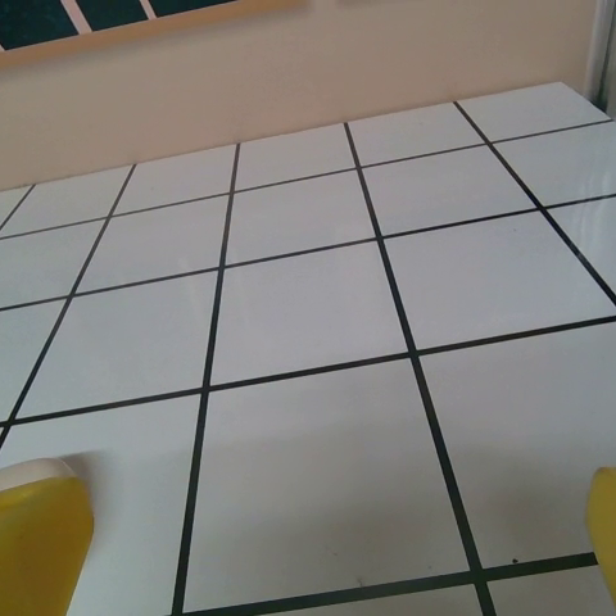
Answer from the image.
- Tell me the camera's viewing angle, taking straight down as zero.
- approximately 50 deg
